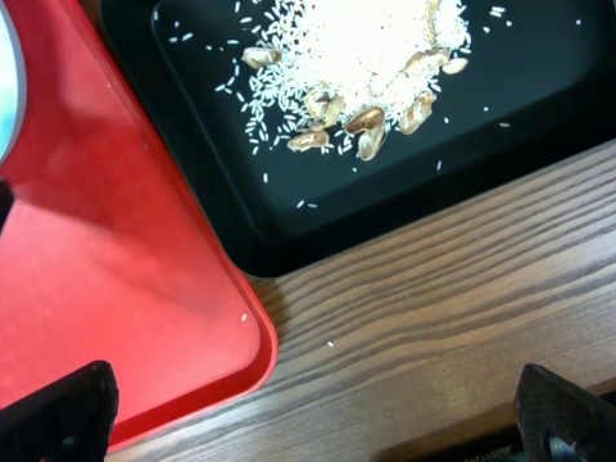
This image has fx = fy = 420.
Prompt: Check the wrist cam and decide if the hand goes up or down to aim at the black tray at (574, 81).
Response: up

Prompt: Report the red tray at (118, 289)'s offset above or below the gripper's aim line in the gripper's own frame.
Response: down 9.6 centimeters

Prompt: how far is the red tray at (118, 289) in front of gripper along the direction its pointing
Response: about 18.7 centimeters

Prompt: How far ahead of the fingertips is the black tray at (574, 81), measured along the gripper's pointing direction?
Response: about 18.9 centimeters

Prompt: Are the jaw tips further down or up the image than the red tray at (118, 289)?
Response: down

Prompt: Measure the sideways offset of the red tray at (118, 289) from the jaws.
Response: left 14.6 centimeters

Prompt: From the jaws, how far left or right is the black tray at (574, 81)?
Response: right 15.2 centimeters

